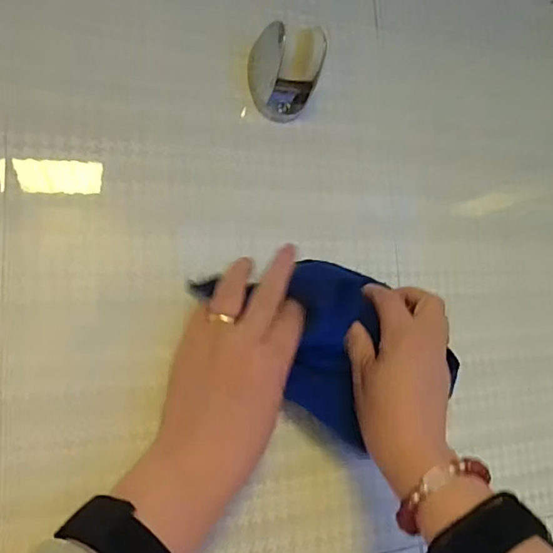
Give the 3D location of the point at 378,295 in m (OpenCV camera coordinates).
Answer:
(0.074, 0.014, 0.358)

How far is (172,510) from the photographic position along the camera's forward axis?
26.6cm

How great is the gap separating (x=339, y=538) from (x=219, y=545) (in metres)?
0.093

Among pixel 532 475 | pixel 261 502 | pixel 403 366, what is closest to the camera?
pixel 403 366

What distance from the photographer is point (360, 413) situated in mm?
327

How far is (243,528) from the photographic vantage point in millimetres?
349

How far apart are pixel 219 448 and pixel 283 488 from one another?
0.113 meters

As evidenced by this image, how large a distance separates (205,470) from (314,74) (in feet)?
0.940

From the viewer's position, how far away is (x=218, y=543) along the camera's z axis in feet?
1.122

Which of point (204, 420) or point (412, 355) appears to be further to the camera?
point (412, 355)

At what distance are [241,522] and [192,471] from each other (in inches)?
4.04

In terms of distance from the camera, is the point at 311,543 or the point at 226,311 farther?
the point at 311,543

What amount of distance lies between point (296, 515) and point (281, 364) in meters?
0.141

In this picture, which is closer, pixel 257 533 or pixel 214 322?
pixel 214 322

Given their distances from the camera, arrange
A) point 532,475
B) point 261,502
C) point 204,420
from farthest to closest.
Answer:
point 532,475
point 261,502
point 204,420

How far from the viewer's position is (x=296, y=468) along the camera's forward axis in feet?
1.222

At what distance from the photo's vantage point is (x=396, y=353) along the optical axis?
32.7 centimetres

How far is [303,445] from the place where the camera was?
0.376 m

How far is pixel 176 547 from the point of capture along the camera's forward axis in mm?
258

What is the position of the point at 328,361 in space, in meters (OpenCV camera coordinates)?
(0.037, 0.060, 0.352)

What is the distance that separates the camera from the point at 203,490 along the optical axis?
271 millimetres

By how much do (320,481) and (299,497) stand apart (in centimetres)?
1.9

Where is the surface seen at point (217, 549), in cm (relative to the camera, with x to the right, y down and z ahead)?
(-4.1, 18.8, 34.1)
